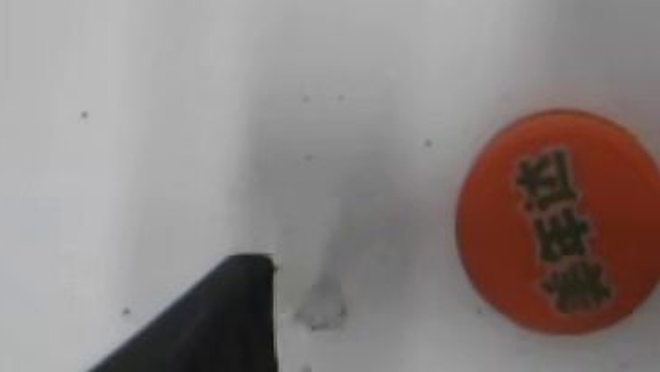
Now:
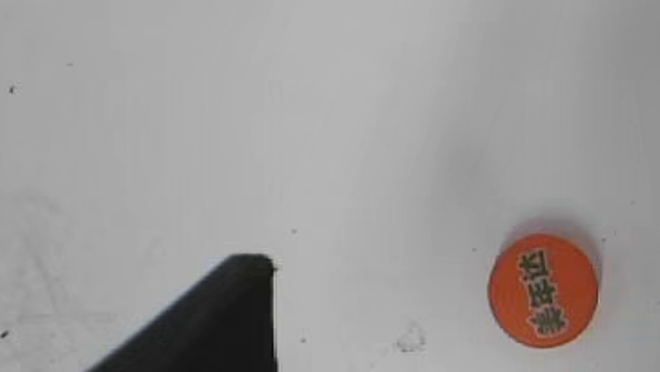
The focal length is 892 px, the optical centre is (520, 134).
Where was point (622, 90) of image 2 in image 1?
out of view
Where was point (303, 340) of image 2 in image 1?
[125, 311]
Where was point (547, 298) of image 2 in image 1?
[574, 244]
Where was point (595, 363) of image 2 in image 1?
out of view
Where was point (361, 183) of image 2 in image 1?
[205, 18]
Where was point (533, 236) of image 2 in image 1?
[542, 120]
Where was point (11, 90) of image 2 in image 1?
out of view
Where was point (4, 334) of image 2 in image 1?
out of view
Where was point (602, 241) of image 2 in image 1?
out of view
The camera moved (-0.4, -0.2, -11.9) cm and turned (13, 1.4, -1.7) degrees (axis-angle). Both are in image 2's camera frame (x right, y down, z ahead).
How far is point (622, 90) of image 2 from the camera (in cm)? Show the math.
In image 1: out of view, so can't triangulate
Depth ≈ 24.2 cm
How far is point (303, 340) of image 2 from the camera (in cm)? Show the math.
In image 1: (125, 311)
Lens distortion: small
Corrected for the turn = (125, 311) rotated by (-13, -1.4, 1.7) degrees = (59, 525)
Parallax in x = 59 - 303 = -244 px
Pixels from centre = 59 - 520 = -461 px
Depth = (focal length · move right - pixels from centre · move ahead) / parallax = (892 · (-0.4) - (-461) · (-11.9)) / (-244) = (-356.8 - 5485.9) / (-244) = -5842.7 / (-244) = 23.9 cm
